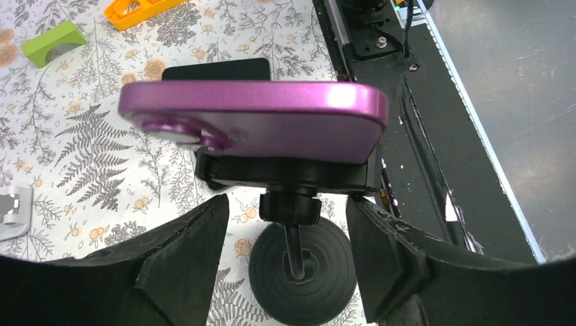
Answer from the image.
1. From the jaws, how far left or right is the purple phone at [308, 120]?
Right 0.7 centimeters
